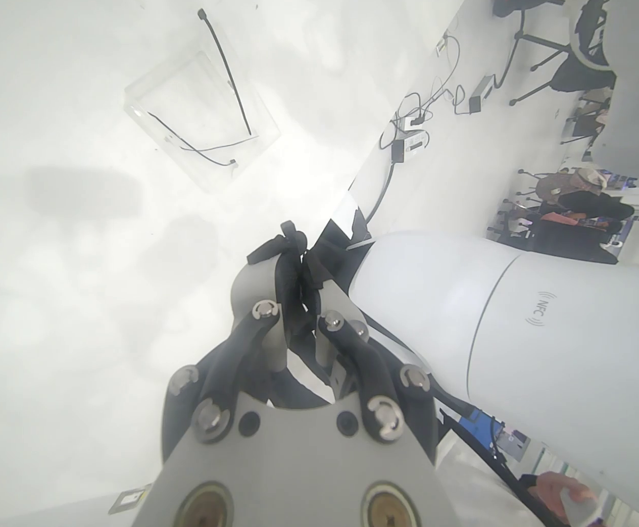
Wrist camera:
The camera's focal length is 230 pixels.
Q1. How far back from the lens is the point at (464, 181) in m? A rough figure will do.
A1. 2.27 metres.

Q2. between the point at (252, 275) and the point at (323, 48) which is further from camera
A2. The point at (323, 48).

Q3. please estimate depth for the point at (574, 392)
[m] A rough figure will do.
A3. 0.22 metres.

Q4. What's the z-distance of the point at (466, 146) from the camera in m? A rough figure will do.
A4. 2.07 metres.

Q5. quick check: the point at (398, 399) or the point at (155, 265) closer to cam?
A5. The point at (398, 399).

